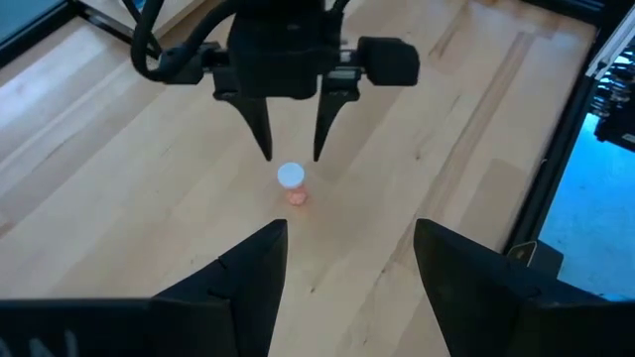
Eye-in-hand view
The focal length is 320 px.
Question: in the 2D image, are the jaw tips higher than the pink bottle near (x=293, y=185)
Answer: no

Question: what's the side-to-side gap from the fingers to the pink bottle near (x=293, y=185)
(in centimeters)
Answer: left by 3.8 cm

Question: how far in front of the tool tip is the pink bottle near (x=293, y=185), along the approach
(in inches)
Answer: 8.0 in

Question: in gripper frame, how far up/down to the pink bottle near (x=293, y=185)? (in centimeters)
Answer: down by 5.7 cm

